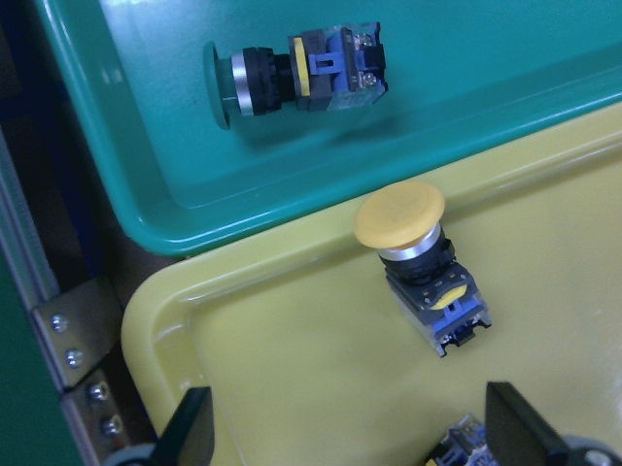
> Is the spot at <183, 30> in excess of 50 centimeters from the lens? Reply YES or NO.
NO.
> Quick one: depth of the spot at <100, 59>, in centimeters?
21.1 centimeters.
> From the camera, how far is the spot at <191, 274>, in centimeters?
20.6 centimeters.
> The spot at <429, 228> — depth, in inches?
6.9 inches.
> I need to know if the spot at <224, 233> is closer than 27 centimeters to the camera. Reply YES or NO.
YES.
